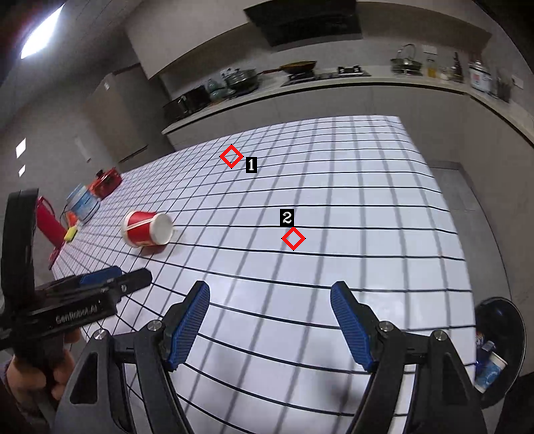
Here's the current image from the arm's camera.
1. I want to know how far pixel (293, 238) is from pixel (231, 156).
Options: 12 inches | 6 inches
12 inches
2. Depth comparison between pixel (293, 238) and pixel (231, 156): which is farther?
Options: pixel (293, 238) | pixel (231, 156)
pixel (231, 156)
